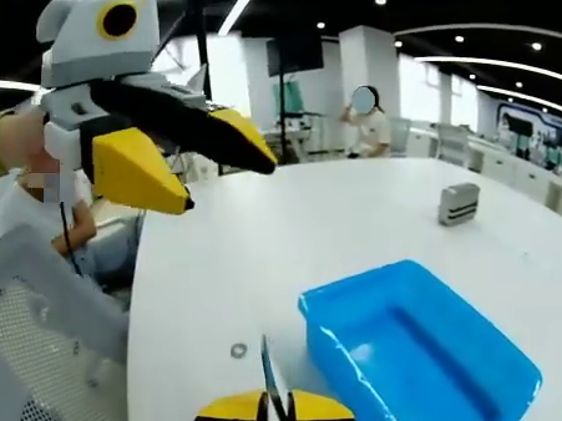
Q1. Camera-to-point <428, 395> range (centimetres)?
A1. ~13.5 cm

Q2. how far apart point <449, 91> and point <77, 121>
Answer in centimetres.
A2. ~677.4 cm

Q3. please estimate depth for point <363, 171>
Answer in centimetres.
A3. ~75.0 cm

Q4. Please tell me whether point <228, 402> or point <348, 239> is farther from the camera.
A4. point <348, 239>

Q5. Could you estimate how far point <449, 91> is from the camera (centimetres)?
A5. ~477.3 cm

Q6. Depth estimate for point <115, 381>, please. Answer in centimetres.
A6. ~16.3 cm

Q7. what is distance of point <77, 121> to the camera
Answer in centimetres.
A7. ~9.6 cm

